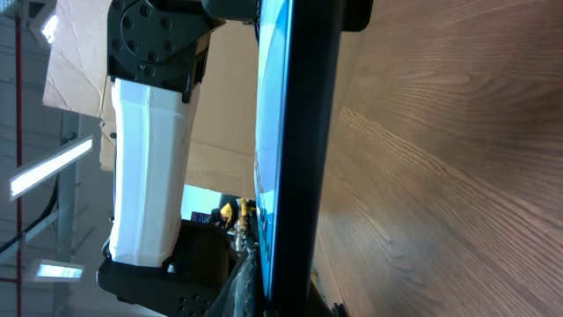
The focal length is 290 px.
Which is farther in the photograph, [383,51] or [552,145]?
[383,51]

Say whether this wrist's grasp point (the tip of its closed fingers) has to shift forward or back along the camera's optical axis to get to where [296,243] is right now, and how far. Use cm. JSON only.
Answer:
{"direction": "back", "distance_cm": 4.1}

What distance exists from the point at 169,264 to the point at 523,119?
1.341 feet

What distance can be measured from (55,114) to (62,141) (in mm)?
352

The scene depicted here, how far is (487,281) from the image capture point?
1.020 feet

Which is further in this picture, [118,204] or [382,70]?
[382,70]

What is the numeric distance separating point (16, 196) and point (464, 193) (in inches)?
153.12

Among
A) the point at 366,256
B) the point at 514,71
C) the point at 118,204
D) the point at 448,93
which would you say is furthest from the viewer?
the point at 366,256

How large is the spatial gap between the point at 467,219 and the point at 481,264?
0.05 meters

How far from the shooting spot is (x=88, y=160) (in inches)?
151.90

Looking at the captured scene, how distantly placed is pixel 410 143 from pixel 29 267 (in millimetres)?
4618

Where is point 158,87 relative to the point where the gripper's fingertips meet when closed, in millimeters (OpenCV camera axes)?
(-88, -86, 115)

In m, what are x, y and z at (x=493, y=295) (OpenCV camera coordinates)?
(0.229, 0.148, 0.302)

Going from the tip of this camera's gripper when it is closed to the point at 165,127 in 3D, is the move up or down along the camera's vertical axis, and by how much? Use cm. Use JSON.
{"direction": "up", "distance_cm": 5.8}

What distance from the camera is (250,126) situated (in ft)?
3.07

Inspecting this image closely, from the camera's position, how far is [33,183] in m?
3.07

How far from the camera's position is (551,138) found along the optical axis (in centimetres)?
28.0

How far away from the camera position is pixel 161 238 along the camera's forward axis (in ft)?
0.88

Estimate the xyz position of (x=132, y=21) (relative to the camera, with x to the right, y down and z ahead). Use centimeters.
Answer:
(-9.6, -8.8, 18.5)

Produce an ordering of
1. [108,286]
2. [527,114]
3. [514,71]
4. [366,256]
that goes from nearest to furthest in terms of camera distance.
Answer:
[108,286], [527,114], [514,71], [366,256]

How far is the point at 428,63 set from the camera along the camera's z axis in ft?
1.63

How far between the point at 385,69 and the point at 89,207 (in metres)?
4.47

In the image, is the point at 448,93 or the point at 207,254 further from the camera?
the point at 448,93

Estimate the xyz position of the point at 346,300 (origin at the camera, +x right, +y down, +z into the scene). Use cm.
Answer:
(14.2, 30.5, 60.3)

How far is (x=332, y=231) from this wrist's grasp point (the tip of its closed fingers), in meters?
0.69

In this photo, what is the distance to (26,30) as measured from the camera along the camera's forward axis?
324.0 centimetres

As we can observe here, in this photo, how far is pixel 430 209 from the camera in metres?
0.42
